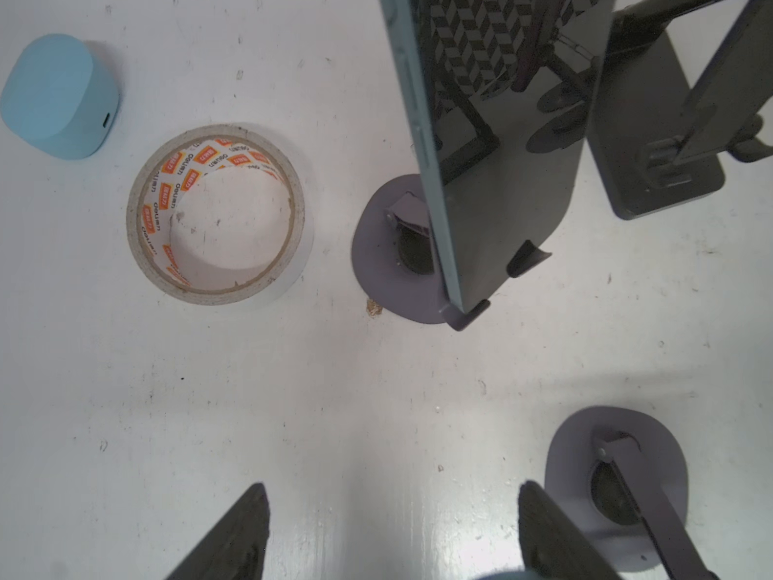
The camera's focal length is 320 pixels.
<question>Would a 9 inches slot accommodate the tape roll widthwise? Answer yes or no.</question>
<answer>Yes</answer>
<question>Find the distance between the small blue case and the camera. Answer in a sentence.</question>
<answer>Judging by eye, the small blue case is 7.1 inches from the camera.</answer>
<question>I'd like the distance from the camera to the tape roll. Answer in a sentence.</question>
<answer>The depth of the tape roll is 7.4 inches.</answer>
